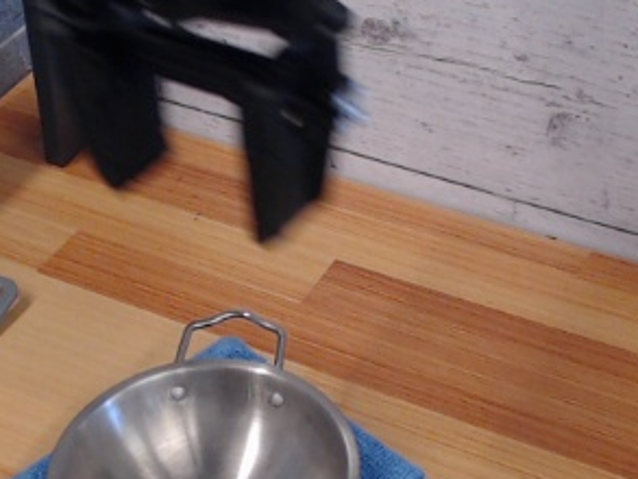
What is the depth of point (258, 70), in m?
0.34
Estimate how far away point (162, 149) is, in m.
0.41
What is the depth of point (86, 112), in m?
0.38
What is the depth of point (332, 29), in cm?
32.2
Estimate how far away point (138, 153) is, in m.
0.40
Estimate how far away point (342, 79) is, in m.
0.34
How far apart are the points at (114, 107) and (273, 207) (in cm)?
6.1
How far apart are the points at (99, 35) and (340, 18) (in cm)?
7.9
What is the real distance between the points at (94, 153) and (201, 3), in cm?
7.1
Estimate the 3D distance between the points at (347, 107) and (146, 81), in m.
0.08
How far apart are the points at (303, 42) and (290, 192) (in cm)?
3.9
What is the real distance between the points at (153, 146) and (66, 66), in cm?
4.2
